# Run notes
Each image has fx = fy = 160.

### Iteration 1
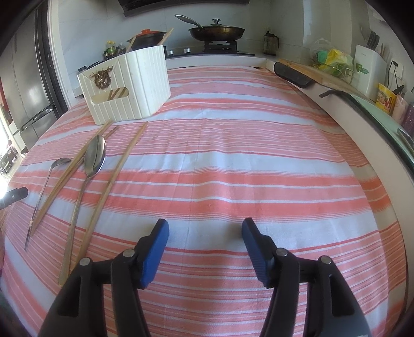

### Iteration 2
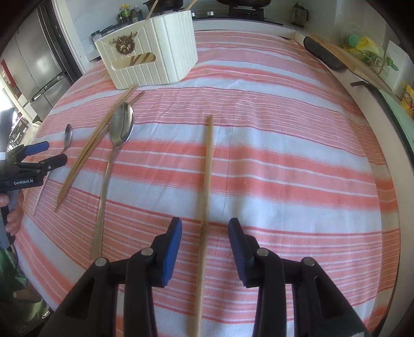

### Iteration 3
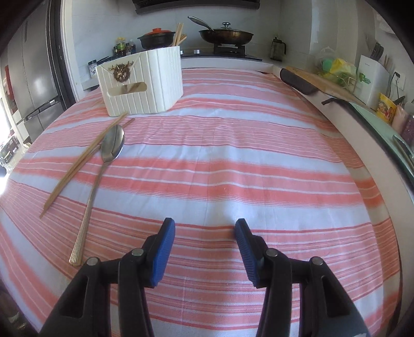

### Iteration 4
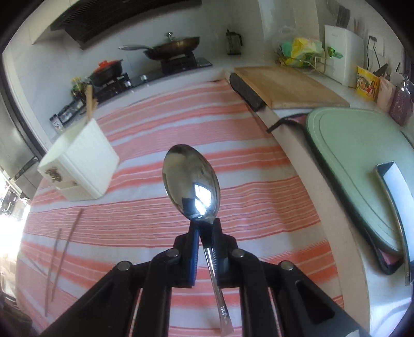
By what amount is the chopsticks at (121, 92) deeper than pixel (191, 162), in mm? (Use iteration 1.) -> 43 millimeters
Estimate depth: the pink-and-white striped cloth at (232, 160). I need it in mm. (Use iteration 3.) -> 182 millimeters
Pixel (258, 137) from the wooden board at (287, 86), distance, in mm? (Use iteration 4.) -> 151 millimeters
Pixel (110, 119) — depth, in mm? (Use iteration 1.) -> 255 millimeters
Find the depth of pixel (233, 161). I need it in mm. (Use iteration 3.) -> 181 millimeters
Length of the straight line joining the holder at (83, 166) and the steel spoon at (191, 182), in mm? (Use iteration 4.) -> 240 millimeters
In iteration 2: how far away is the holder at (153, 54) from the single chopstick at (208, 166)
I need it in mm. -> 200 millimeters
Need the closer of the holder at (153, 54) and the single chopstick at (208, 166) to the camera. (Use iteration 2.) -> The single chopstick
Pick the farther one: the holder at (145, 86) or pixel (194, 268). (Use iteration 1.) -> The holder at (145, 86)
